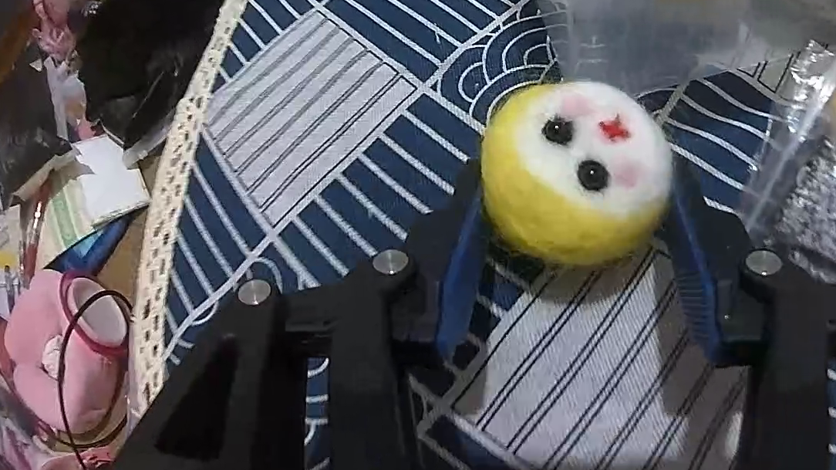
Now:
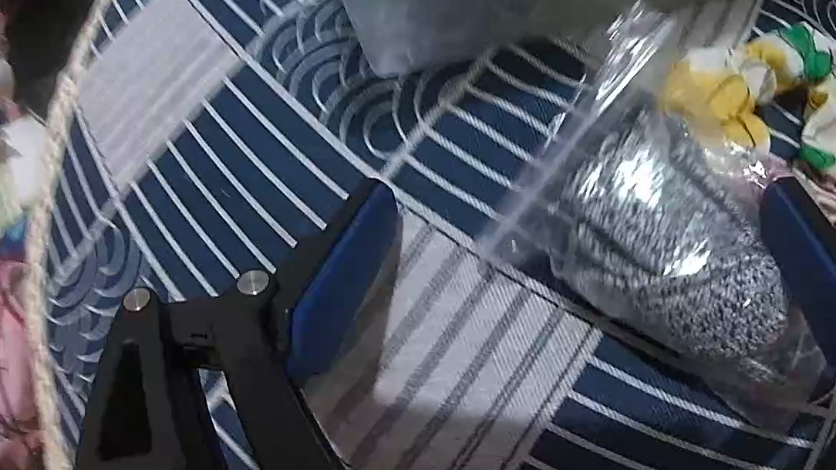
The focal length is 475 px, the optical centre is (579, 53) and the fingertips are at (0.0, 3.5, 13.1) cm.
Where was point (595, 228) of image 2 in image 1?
[807, 250]
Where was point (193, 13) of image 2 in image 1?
[348, 41]
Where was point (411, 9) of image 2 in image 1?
[620, 44]
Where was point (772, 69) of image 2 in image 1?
out of view
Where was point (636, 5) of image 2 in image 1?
[811, 44]
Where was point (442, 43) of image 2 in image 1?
[635, 76]
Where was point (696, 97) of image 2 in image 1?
out of view
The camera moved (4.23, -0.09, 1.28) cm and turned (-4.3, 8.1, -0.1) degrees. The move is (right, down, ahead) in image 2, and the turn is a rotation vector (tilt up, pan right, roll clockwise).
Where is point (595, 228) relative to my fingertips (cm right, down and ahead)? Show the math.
In image 1: (807, 250)
Lens distortion: too large to triangulate
Depth: about 10.0 cm
Right of the camera: about 0.4 cm
Down from the camera: about 3.9 cm
Offset = (right, down, depth) - fingertips = (0.4, 3.9, 10.0) - (0.0, 3.5, 13.1) = (0.4, 0.4, -3.1) cm
Between the fingers? maybe
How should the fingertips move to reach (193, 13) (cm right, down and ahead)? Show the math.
In image 1: (348, 41)
Lens distortion: too large to triangulate
Depth: about 14.6 cm
Right of the camera: about -15.8 cm
Down from the camera: about -1.6 cm
Offset = (right, down, depth) - fingertips = (-15.8, -1.6, 14.6) - (0.0, 3.5, 13.1) = (-15.8, -5.1, 1.5) cm
Between the fingers? no
